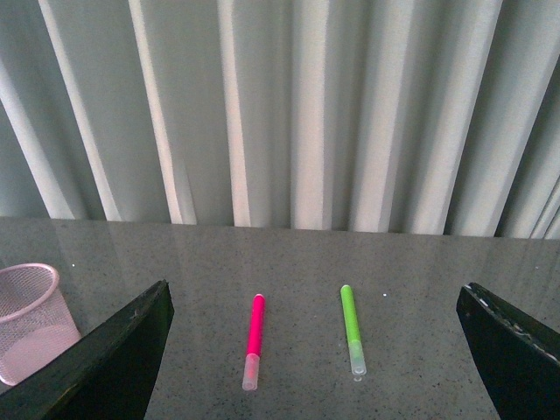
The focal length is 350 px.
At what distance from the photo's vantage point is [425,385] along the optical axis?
363mm

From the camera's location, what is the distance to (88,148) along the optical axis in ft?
1.92

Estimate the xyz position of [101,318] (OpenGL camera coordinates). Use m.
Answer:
(-0.234, -0.137, -0.454)

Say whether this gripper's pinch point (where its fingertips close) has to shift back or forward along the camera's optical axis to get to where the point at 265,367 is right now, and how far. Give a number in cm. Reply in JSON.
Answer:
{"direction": "forward", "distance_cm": 28.4}

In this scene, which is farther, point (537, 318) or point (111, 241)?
point (111, 241)

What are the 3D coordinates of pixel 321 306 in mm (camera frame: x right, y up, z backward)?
(55, -124, -466)

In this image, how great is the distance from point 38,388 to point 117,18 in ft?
1.93

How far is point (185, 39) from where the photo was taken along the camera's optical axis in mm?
516

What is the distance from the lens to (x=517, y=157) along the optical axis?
1.745 ft

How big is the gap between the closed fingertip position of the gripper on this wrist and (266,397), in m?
0.30

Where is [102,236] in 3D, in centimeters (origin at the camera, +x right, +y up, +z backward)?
(-31.9, -4.0, -62.2)

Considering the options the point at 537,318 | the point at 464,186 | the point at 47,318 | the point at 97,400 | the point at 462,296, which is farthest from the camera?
the point at 464,186

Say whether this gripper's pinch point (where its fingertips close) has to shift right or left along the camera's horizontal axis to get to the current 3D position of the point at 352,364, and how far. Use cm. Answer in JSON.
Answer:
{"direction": "right", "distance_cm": 7.1}

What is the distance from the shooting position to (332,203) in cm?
63.3

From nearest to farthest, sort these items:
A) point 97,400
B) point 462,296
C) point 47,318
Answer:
1. point 97,400
2. point 462,296
3. point 47,318

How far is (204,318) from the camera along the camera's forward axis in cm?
44.9

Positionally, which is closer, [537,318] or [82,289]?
[537,318]

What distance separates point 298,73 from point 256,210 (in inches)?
9.79

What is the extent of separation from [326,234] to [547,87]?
38.5 centimetres

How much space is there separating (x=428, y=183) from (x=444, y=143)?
0.07 meters

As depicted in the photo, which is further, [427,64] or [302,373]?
[427,64]

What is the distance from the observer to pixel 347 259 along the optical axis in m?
0.56

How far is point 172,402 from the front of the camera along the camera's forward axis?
1.151 feet

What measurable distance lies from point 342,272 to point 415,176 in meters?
0.22

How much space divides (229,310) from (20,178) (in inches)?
20.85

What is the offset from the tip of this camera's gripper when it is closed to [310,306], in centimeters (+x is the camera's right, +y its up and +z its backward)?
(3.2, -10.1, -36.6)

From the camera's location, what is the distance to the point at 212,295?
1.604ft
